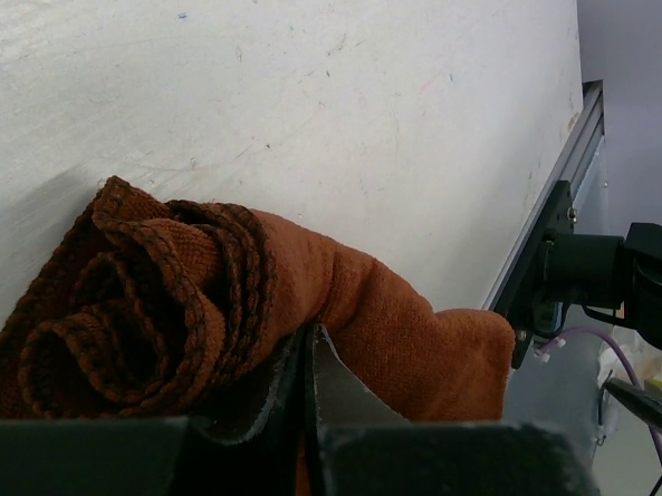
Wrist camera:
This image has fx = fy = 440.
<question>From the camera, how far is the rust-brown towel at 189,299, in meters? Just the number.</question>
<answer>0.086</answer>
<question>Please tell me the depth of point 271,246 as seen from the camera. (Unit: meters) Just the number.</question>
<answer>0.108</answer>
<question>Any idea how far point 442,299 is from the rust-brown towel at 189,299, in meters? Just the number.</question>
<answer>0.215</answer>
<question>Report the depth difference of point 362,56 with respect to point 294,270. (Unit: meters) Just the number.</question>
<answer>0.082</answer>
